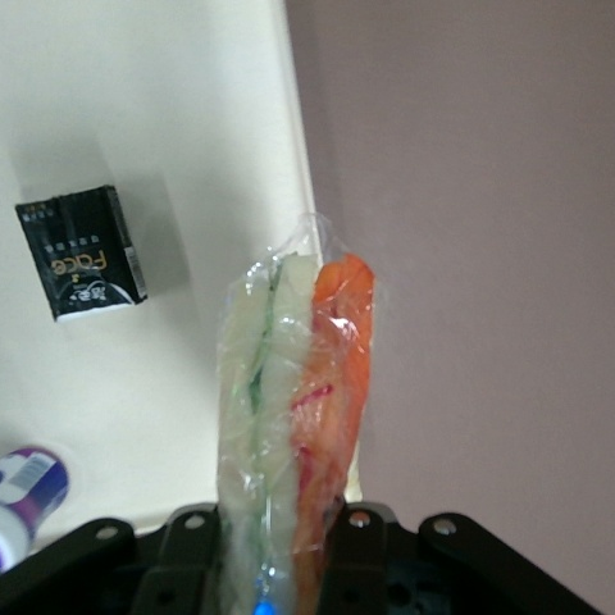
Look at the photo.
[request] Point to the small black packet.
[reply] (x=81, y=253)
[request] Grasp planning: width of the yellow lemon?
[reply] I can't tell, because I don't see any yellow lemon.
